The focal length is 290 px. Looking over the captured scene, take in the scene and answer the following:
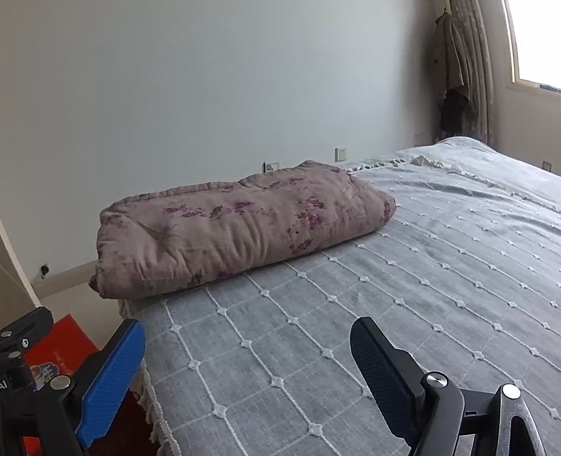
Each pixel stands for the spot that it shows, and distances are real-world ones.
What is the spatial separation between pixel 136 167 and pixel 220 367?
1141 millimetres

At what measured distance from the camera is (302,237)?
1.599 ft

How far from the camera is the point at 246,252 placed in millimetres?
447

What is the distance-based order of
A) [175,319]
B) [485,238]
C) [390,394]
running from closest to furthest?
[390,394]
[175,319]
[485,238]

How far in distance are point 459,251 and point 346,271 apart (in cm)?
24.0

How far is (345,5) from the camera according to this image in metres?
1.41

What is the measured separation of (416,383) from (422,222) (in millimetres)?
590

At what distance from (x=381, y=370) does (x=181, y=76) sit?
4.471 ft

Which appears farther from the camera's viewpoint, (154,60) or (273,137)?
(273,137)

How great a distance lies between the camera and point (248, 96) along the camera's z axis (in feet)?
4.43

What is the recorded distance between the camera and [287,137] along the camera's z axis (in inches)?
61.43

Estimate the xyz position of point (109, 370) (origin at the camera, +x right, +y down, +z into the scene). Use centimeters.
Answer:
(-5.7, 4.8, 7.8)

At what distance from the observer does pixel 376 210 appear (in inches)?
21.93

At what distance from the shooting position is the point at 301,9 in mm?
1290

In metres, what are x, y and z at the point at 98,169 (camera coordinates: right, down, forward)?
(-0.791, -0.270, 1.091)

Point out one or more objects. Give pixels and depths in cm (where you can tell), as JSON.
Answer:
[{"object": "plain white wall", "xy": [176, 51], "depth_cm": 107.7}, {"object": "curtain", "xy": [466, 24]}, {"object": "bright window", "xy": [556, 27]}, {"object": "grey bedspread", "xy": [414, 312], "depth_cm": 37.0}]

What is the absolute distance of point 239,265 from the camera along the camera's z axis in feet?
1.46

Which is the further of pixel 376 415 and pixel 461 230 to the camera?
pixel 461 230
